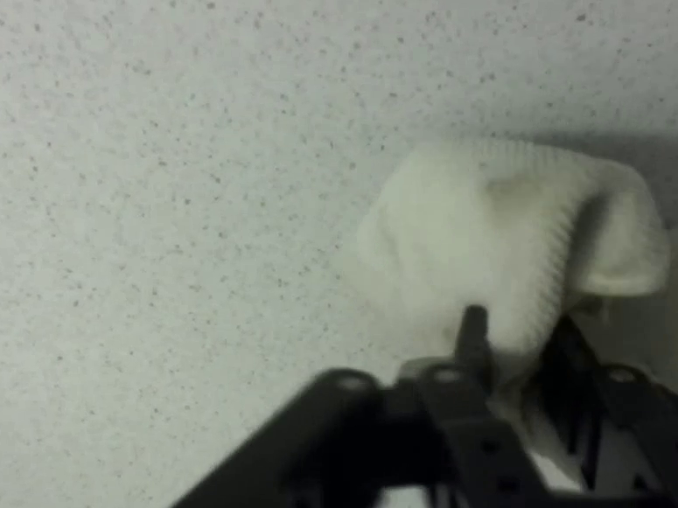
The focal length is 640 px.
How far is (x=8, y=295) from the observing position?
0.31 m

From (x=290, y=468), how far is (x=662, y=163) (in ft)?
0.59

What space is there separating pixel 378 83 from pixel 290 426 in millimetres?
148

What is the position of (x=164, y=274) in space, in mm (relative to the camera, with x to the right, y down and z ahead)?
(-76, 9, 289)

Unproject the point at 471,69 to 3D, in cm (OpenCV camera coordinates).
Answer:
(4.5, -6.3, 21.8)

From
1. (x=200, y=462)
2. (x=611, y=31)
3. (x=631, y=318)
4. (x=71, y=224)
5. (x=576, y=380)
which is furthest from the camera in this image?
(x=200, y=462)

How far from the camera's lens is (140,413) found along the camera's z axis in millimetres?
336

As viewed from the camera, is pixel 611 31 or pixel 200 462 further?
pixel 200 462

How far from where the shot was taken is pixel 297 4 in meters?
0.22

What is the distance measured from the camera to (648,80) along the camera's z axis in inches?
8.11

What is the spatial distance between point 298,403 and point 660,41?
0.17m

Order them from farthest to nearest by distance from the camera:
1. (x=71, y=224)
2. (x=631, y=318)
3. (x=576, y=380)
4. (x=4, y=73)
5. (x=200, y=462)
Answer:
(x=200, y=462) > (x=71, y=224) > (x=4, y=73) > (x=631, y=318) > (x=576, y=380)

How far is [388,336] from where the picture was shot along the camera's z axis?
0.917 ft

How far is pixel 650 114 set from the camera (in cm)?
21.1

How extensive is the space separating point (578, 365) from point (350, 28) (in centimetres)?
13.9

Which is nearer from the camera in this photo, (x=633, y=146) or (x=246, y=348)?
(x=633, y=146)

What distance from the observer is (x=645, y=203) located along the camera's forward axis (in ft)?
0.51

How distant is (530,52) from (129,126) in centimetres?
15.2

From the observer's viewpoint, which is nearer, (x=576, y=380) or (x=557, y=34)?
(x=576, y=380)

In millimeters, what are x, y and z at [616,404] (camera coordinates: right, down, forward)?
(52, 28, 116)

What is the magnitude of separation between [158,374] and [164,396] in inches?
0.56

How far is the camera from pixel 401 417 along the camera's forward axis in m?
0.12

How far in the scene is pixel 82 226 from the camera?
0.935 feet
